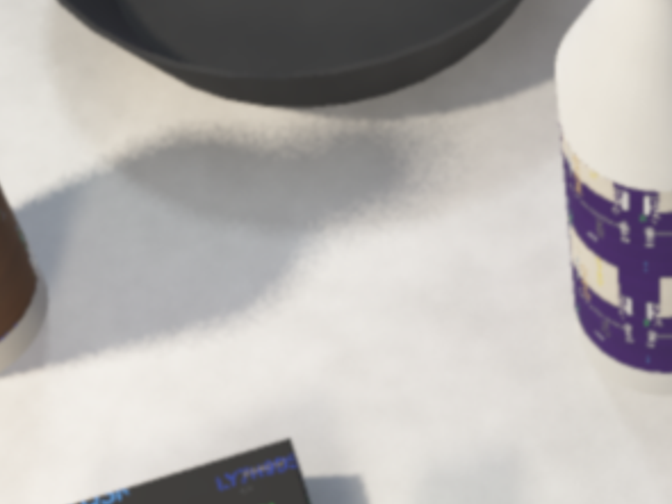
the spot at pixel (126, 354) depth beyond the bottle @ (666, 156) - 155 mm
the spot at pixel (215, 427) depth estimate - 676 mm
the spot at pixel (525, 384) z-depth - 666 mm
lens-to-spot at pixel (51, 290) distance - 724 mm
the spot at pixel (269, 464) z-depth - 630 mm
